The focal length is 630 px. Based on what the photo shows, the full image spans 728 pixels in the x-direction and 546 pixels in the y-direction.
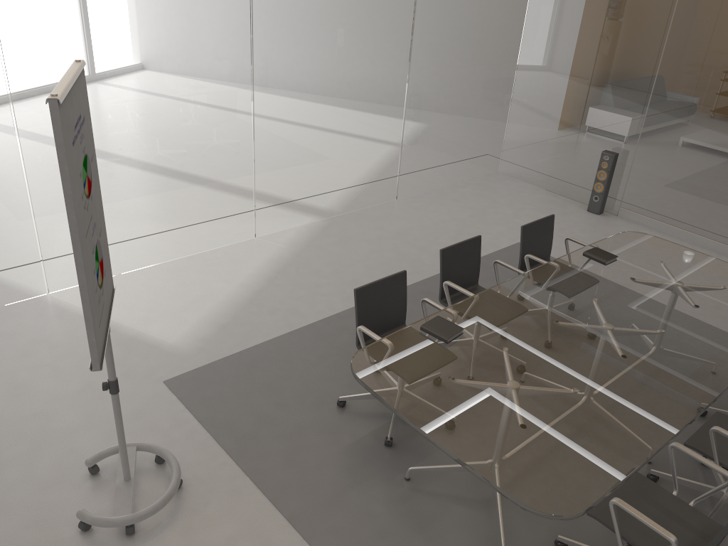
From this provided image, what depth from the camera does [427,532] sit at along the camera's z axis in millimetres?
3148

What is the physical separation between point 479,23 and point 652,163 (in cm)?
240

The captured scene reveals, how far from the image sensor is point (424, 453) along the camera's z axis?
364cm

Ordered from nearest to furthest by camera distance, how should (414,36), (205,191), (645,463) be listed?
(645,463) → (205,191) → (414,36)

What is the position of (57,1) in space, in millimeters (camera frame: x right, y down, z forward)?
(-2015, -1782, 4141)

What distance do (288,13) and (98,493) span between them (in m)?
3.98

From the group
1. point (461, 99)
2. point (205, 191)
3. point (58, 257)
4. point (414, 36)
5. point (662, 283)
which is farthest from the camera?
point (461, 99)

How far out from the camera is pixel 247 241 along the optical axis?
19.5 feet

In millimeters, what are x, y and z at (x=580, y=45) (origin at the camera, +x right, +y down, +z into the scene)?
(2393, -2511, 6970)

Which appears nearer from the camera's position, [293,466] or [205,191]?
[293,466]

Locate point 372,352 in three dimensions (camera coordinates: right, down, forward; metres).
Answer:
(0.04, 0.41, 3.25)

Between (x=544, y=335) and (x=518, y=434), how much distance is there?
87cm

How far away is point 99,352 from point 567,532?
95.2 inches

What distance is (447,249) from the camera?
424cm

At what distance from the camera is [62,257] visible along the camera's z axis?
485 cm

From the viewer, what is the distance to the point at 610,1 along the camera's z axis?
6599 millimetres

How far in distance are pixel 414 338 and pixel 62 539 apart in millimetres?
1961

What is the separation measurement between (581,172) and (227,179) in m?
4.17

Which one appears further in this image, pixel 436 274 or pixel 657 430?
pixel 436 274

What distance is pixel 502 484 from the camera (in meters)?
2.51

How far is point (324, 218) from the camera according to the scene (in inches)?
257

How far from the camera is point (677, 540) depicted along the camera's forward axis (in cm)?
243

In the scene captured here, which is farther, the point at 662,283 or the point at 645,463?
the point at 662,283
